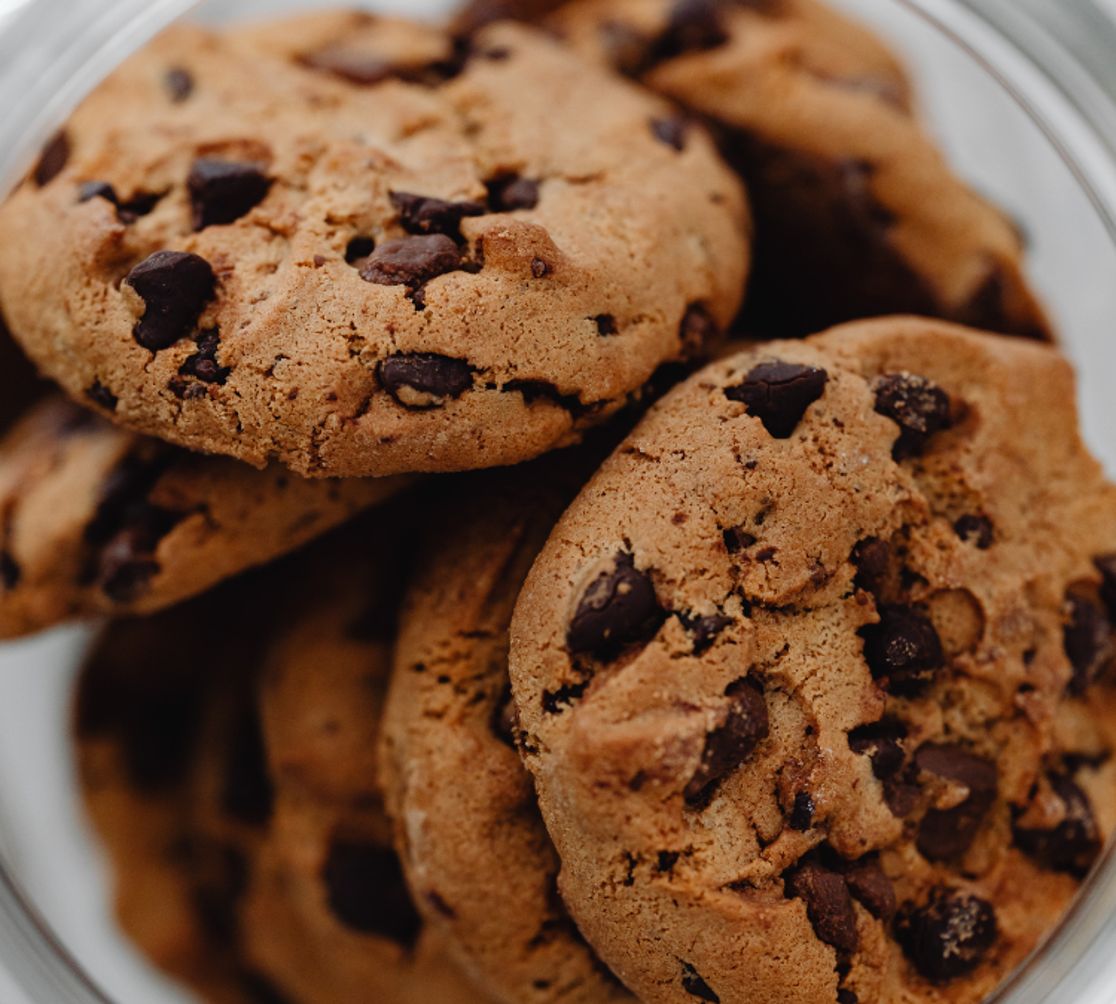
### the chocolate chip at pixel (731, 738) further than 20 centimetres from cam
Yes or no?
no

### Tell me the distance from the camera to pixel (87, 353). Measure in centimeters.
12.4 centimetres

### Please verify whether the lens is less than 8.4 centimetres from pixel (313, 283). Yes or no?
no

### Tell me the distance from the camera to pixel (442, 250). Measure in centimeters.
12.0 centimetres

### How much distance lies between pixel (442, 250) and the chocolate chip at pixel (731, 738), point to point? Measure in centimeters.
4.4 centimetres

